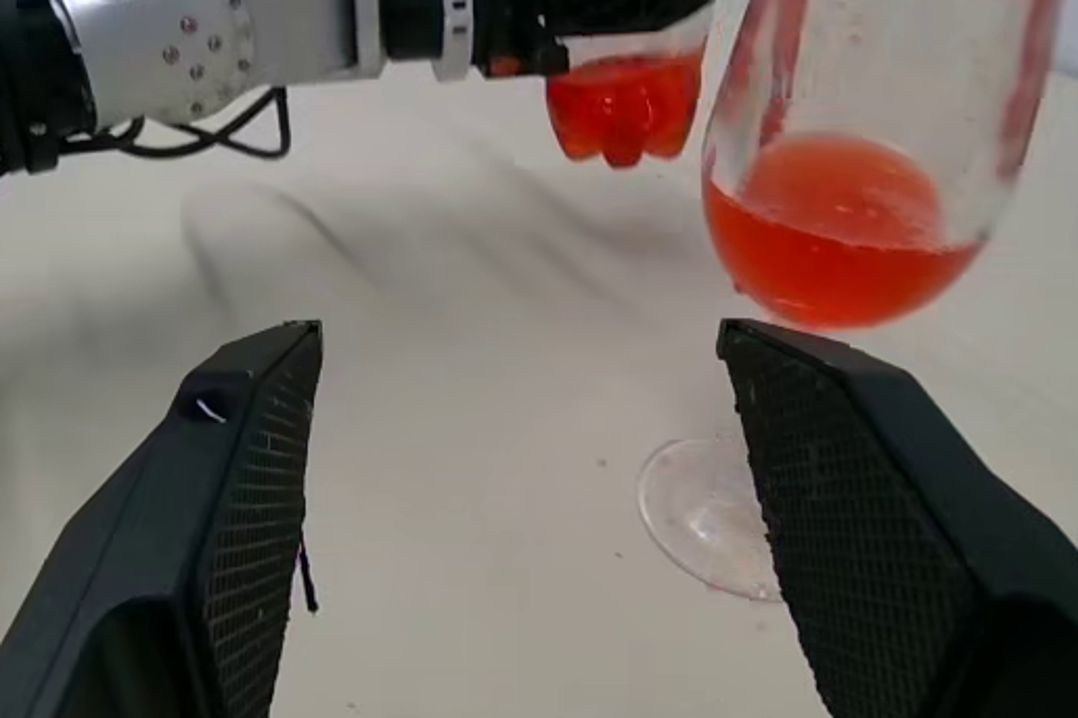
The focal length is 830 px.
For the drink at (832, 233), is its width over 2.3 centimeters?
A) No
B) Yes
B)
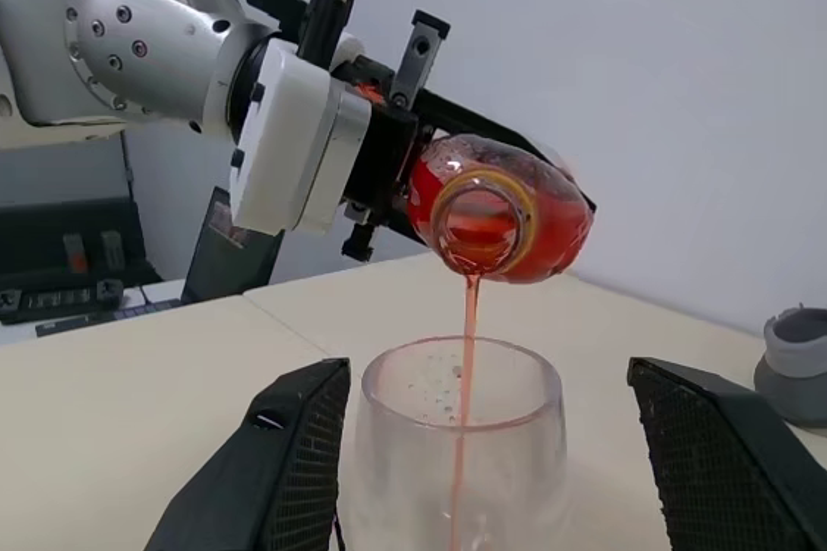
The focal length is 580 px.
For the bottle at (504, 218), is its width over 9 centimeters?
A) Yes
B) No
B)
